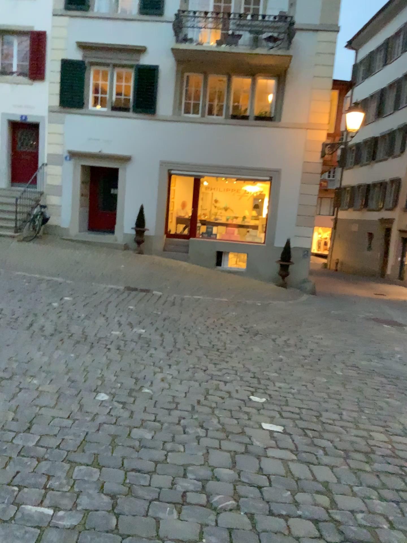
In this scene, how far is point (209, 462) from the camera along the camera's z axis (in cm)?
253

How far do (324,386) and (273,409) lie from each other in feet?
3.24

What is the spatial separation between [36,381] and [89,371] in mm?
489

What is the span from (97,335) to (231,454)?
2460mm

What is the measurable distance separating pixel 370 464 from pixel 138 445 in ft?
4.78

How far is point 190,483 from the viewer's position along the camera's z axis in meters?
2.30

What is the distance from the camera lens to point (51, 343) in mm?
4180

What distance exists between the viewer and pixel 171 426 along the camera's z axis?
2.91 metres

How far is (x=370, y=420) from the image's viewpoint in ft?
11.8

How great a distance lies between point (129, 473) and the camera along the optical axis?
7.56 feet

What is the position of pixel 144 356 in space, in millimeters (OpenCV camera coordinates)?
(-560, 869, 4328)

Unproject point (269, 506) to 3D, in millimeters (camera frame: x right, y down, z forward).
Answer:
(326, 1182, 2215)

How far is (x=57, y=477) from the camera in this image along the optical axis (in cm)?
218

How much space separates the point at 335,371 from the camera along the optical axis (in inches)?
189

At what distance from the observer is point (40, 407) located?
2.87 metres

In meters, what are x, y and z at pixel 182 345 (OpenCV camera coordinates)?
(-0.22, 0.87, 4.90)
